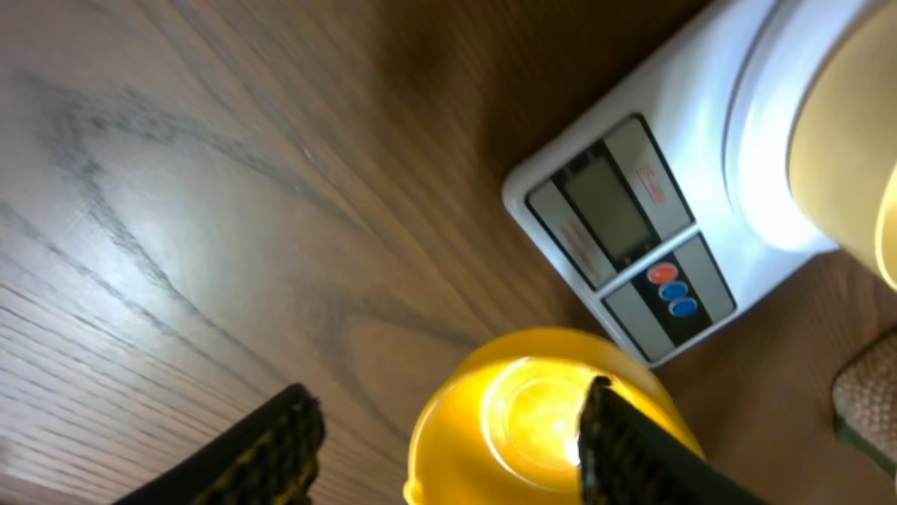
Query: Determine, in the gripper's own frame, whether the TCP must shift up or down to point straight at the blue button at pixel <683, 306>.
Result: down
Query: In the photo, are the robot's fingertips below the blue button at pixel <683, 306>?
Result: yes
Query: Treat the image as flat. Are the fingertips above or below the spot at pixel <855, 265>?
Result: below
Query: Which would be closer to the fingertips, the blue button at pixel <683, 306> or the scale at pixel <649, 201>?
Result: the scale
